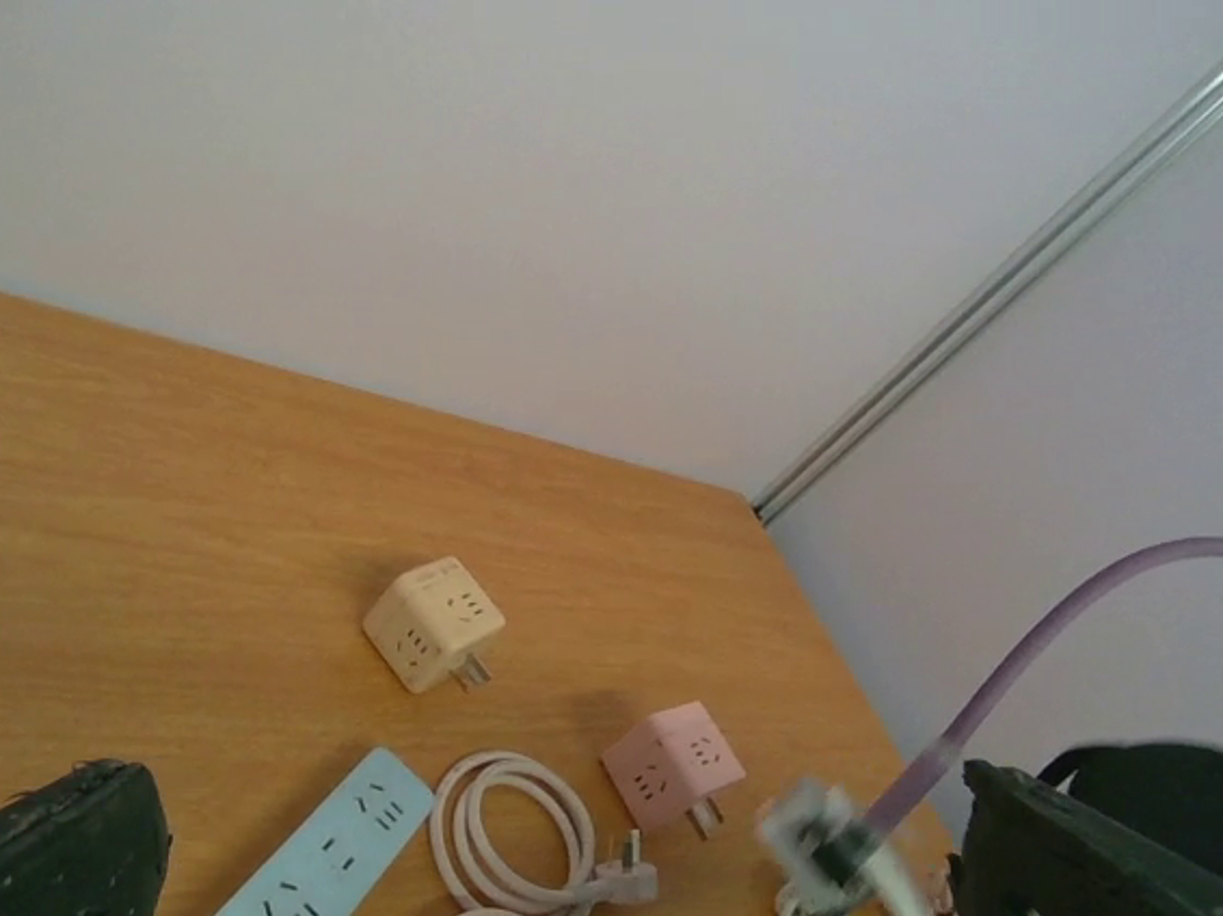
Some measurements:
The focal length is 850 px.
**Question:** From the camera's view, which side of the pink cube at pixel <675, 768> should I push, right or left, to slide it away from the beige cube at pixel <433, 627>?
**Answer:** Left.

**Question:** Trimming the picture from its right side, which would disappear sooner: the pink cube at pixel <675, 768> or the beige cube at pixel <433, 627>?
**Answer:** The pink cube.

